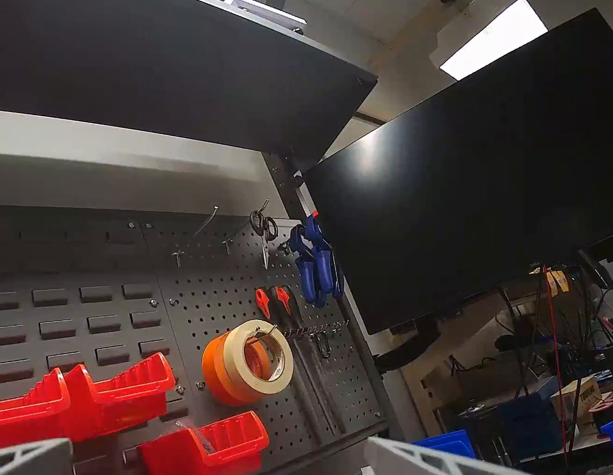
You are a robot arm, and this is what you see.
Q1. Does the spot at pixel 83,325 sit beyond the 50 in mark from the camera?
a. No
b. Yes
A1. a.

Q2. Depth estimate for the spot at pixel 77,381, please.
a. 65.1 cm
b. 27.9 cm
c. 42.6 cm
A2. c.

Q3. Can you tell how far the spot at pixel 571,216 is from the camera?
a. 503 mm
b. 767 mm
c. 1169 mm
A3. b.

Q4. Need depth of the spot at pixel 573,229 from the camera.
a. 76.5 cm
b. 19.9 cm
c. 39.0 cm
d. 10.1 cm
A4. a.

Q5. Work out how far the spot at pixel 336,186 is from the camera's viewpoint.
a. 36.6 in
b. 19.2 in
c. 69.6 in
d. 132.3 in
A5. a.

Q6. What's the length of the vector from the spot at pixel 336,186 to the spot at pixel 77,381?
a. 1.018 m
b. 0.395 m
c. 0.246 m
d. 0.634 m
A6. d.

